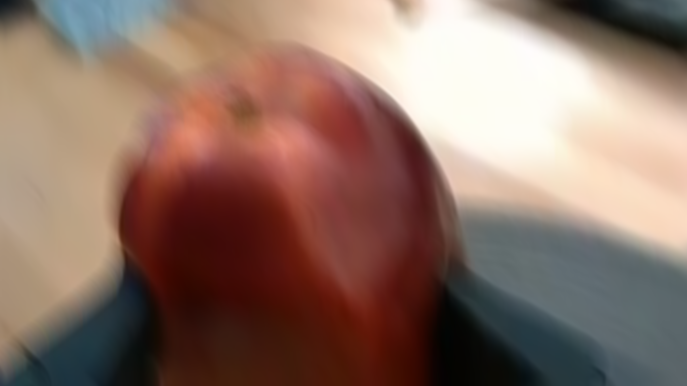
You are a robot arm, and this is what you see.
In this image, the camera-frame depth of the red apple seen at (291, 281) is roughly 4 inches.
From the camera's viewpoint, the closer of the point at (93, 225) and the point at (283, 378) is the point at (283, 378).
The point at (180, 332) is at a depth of 4 inches.
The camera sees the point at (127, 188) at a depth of 4 inches.
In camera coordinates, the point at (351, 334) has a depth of 4 inches.
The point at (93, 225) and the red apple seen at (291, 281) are 10 inches apart.
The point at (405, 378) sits 4 inches from the camera.
